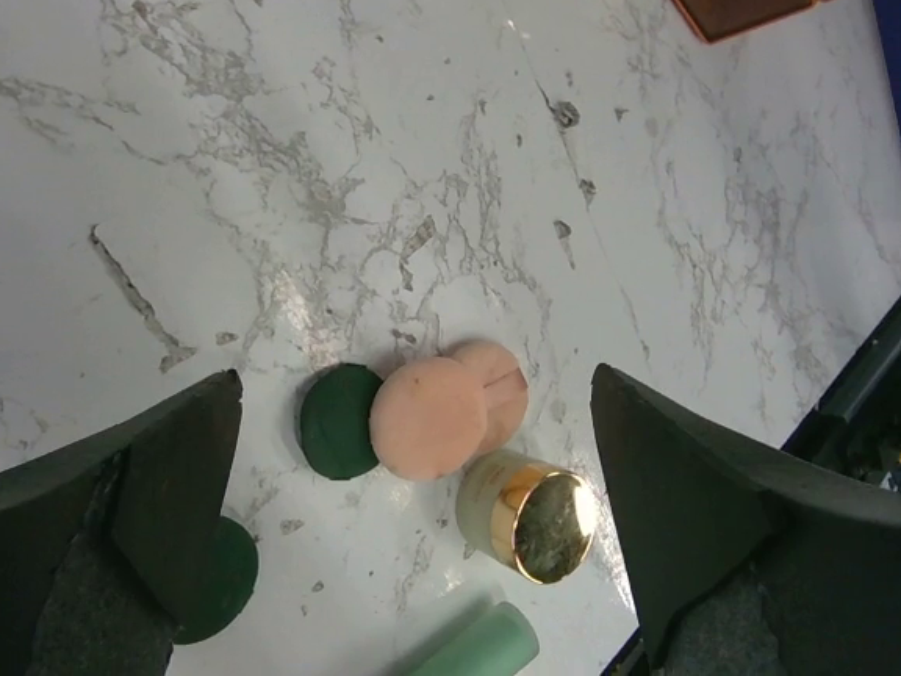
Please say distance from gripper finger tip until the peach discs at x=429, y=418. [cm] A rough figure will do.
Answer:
The peach discs at x=429, y=418 is 14 centimeters away.
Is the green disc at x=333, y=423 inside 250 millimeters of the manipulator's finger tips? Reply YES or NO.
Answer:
YES
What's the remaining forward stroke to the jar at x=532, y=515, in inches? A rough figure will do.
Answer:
The jar at x=532, y=515 is 1 inch ahead.
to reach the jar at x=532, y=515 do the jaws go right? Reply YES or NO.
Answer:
YES
